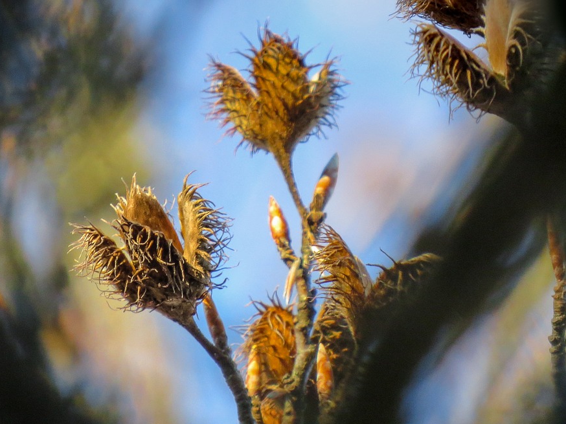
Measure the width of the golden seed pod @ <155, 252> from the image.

1.3 inches.

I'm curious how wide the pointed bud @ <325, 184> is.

0.2 inches.

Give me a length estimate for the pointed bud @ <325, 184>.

0.6 inches.

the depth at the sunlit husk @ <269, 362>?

9.7 inches.

